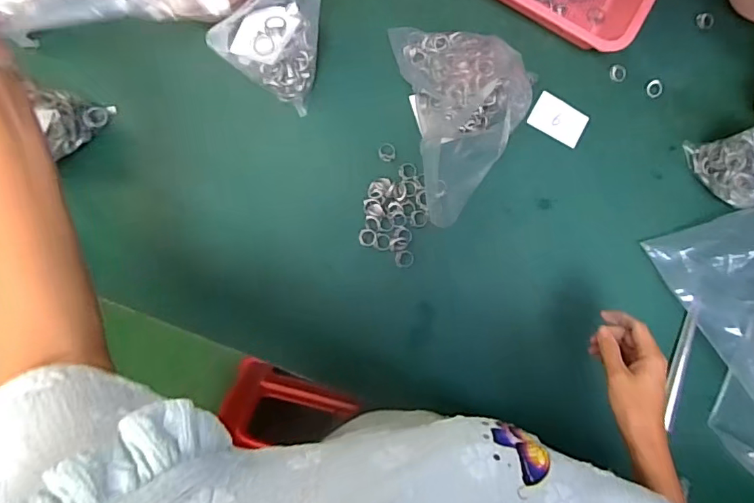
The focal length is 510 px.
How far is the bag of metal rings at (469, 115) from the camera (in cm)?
65.5
